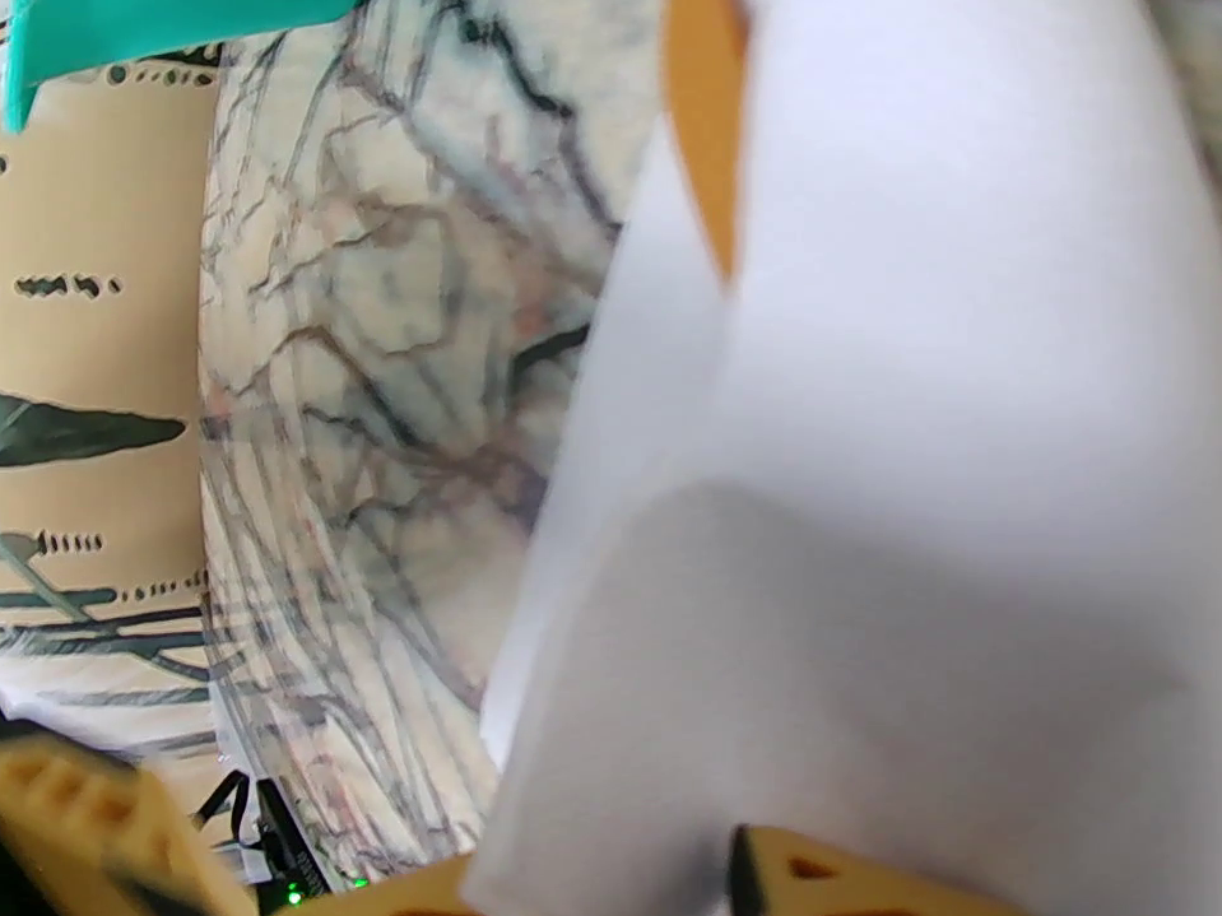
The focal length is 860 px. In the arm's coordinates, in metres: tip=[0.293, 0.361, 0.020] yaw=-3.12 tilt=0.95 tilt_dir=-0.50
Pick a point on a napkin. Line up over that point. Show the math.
Napkin: at (921, 349)
Spot straight below the gripper: (800, 743)
Error right in the picture ≈ 0.022 m
Error up in the picture ≈ 0.052 m
Picture right, in the arm's axes = (cos(yaw), sin(yaw)) = (cos(-3.12), sin(-3.12)) = (-1.000, -0.022)
Picture up, in the arm's axes = (-sin(yaw), cos(yaw)) = (0.022, -1.000)
Move = error right × picture right + error up × picture up = 0.022 × (-1.000, -0.022) + 0.052 × (0.022, -1.000) = (-0.021, -0.052) m
Goal = tip + move = (0.293, 0.361) + (-0.021, -0.052) = (0.272, 0.309) m
Length of the move = √((-0.021)² + (-0.052)²) = 0.056 m
Lined up already (within 0.02 m)? 0.056 ≥ 0.02, so no
